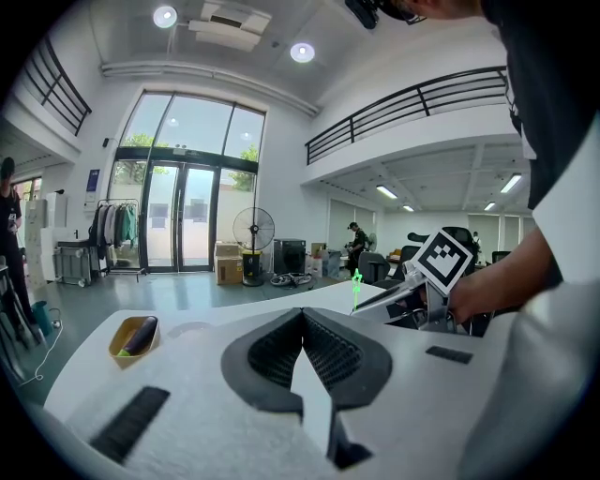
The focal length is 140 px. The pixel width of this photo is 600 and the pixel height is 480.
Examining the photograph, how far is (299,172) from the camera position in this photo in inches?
157.55

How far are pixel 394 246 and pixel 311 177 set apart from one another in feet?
16.977

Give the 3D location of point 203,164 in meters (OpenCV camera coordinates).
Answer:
(-2.242, -1.729, 2.704)

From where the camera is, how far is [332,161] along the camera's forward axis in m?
3.055

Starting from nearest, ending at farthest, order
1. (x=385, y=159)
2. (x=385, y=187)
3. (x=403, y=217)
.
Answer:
1. (x=385, y=159)
2. (x=385, y=187)
3. (x=403, y=217)

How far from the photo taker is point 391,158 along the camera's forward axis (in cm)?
210.2

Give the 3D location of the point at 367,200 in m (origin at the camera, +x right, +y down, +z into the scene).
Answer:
(3.201, -1.840, 6.282)

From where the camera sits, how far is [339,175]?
3.852 metres

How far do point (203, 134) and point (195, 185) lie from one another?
133.6 cm

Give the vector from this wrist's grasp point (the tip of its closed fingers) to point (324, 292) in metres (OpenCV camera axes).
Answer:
(0.125, 0.236, 0.618)

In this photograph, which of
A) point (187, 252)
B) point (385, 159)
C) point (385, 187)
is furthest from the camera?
point (385, 187)

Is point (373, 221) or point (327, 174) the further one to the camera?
point (373, 221)

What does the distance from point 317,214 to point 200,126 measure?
4.149 metres

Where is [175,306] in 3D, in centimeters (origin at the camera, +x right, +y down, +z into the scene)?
(-175.3, 95.6, 149.7)

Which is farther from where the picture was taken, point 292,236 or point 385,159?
point 292,236

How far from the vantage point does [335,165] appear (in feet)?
9.808

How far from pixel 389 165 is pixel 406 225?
4123mm

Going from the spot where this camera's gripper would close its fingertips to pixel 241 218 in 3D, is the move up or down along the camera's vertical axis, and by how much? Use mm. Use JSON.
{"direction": "up", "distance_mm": 436}

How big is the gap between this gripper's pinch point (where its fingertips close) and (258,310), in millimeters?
494

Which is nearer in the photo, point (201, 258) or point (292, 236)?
point (201, 258)

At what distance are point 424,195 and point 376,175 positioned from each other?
7.782ft

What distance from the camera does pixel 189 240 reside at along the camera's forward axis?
2722mm

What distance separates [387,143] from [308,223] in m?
2.954

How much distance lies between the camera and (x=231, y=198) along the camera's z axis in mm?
3204

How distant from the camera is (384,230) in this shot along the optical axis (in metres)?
6.384

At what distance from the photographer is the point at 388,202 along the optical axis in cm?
566.3

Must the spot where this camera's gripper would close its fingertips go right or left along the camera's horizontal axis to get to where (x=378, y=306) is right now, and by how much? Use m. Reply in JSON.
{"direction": "right", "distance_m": 0.116}
